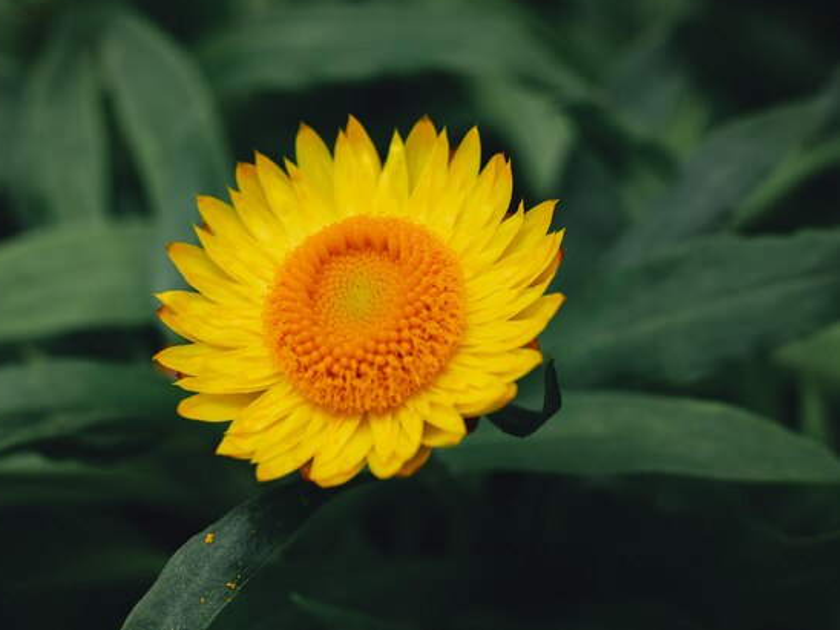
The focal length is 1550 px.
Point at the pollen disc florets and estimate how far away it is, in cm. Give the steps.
Location: (365, 313)
Edges: (288, 380), (445, 246)
Apparent size = √((445 − 288)² + (380 − 246)²) = 206 px
Physical size ≈ 2.4 cm
Depth = focal length × physical size / apparent size = 1550 × 2.4 / 206 = 18.1 cm
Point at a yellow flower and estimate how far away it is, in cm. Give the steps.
Location: (359, 302)
Edges: (178, 410), (552, 207)
Apparent size = √((552 − 178)² + (410 − 207)²) = 426 px
Physical size ≈ 4.9 cm
Depth = focal length × physical size / apparent size = 1550 × 4.9 / 426 = 17.8 cm
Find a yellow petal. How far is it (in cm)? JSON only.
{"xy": [215, 406], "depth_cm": 17.6}
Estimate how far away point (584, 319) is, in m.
0.225
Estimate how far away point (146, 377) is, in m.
0.222
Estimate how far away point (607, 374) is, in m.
0.219
